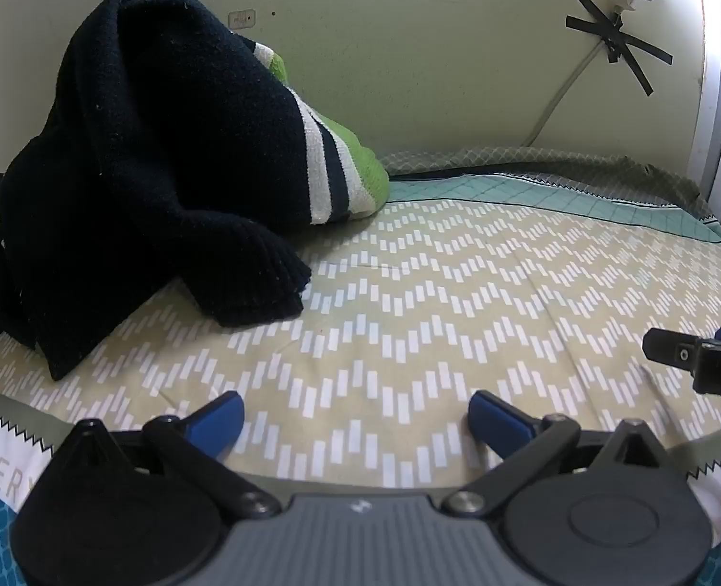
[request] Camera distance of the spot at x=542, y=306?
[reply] 0.227 meters
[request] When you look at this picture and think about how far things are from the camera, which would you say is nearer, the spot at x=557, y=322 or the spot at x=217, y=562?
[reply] the spot at x=217, y=562
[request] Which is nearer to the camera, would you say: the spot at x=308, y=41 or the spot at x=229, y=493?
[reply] the spot at x=229, y=493
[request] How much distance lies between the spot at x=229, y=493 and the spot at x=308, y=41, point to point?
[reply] 0.725 meters
